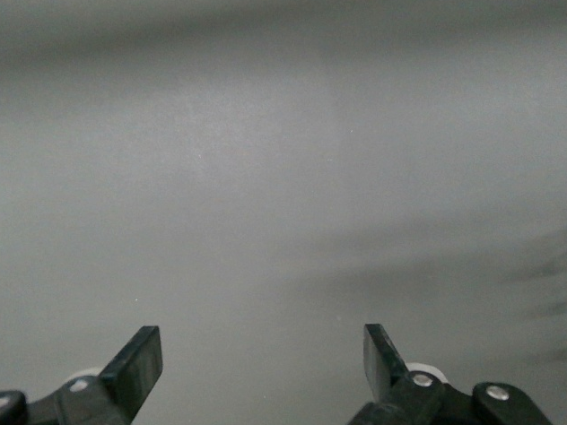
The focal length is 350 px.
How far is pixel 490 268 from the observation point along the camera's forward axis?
1.768 feet

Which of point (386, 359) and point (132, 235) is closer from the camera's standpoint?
point (386, 359)

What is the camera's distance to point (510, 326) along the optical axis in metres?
0.55

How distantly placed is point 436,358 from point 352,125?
0.40 meters

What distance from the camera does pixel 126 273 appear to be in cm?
55.3

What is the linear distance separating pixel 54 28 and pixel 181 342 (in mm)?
515

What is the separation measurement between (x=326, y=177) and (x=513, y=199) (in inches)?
11.39

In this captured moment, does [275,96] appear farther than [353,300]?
No

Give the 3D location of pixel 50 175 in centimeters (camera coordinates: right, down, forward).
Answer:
(-36.1, -5.8, 53.7)

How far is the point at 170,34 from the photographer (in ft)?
1.67

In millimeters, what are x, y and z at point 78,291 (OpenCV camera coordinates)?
(-332, 128, 558)

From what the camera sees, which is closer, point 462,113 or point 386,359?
point 386,359

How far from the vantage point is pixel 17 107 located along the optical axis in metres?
0.53

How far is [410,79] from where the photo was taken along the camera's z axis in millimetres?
509

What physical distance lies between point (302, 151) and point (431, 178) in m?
0.20

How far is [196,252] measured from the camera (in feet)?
1.79

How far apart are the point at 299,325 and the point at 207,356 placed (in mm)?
160

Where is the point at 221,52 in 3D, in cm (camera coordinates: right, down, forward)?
(-9.1, -23.5, 51.1)

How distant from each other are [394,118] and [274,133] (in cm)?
17.9

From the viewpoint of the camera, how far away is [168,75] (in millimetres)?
516

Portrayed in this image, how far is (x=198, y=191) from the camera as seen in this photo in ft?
1.76
